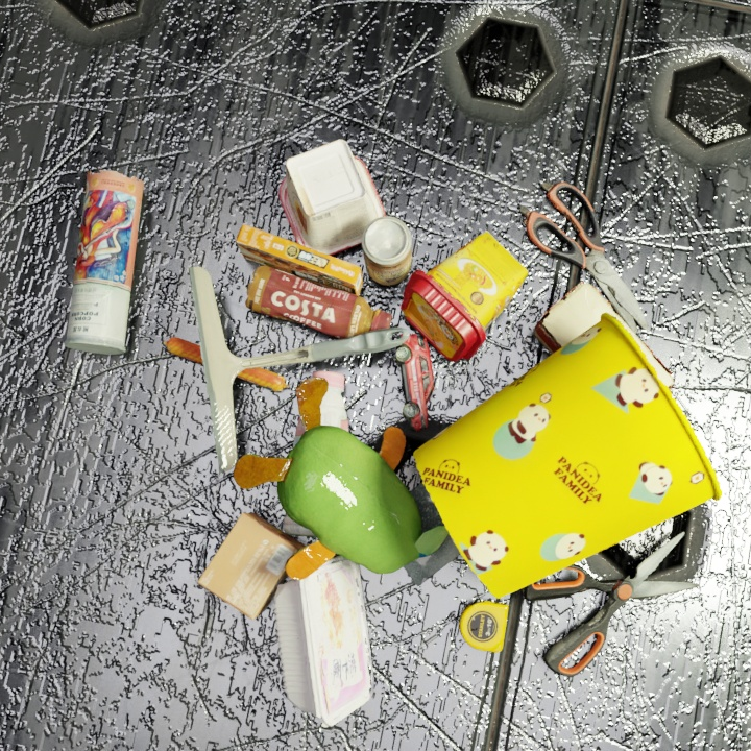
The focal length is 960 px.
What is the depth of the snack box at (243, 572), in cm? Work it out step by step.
Edges: (274, 526), (224, 602)
Actual span across the view ≈ 10.5 cm
Span in the image = √((274 - 224)² + (602 - 526)²) = 91 px
Distance from the camera = focal length × actual span / span in the image = 960 × 10.5 / 91 = 110.8 cm
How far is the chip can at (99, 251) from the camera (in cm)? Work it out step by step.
Edges: (115, 172), (93, 353)
Actual span across the view ≈ 22.3 cm
Span in the image = √((115 - 93)² + (353 - 172)²) = 182 px
Distance from the camera = focal length × actual span / span in the image = 960 × 22.3 / 182 = 117.6 cm
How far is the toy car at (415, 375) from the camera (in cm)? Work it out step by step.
Edges: (410, 333), (423, 427)
Actual span across the view ≈ 11.5 cm
Span in the image = √((423 - 410)² + (427 - 333)²) = 95 px
Distance from the camera = focal length × actual span / span in the image = 960 × 11.5 / 95 = 116.2 cm
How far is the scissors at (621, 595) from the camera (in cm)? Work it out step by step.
Edges: (526, 589), (683, 539)
Actual span across the view ≈ 19.5 cm
Span in the image = √((683 - 526)² + (589 - 539)²) = 165 px
Distance from the camera = focal length × actual span / span in the image = 960 × 19.5 / 165 = 113.5 cm
